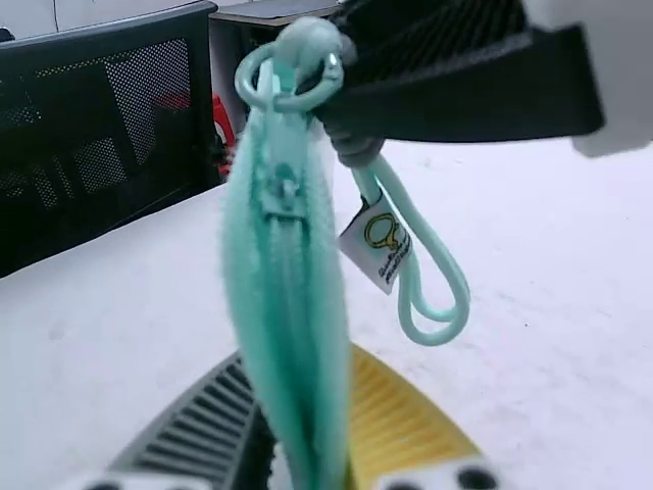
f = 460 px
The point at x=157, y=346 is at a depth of 13.5 inches.
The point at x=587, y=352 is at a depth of 12.4 inches.
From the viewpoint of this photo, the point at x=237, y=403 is 3.8 inches away.
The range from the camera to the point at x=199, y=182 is 29.5 inches.
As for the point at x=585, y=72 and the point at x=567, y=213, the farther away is the point at x=567, y=213.
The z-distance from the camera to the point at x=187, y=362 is 12.9 inches.
